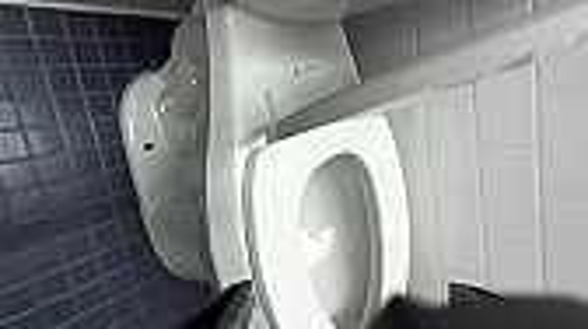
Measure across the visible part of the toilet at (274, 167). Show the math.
True span ≈ 52.7 cm
Opposite edges: (142, 201), (390, 139)
Span in the image = √((390 − 142)² + (201 − 139)²) = 256 px
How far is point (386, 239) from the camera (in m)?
0.567
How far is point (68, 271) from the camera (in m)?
0.597
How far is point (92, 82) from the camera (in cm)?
63.4
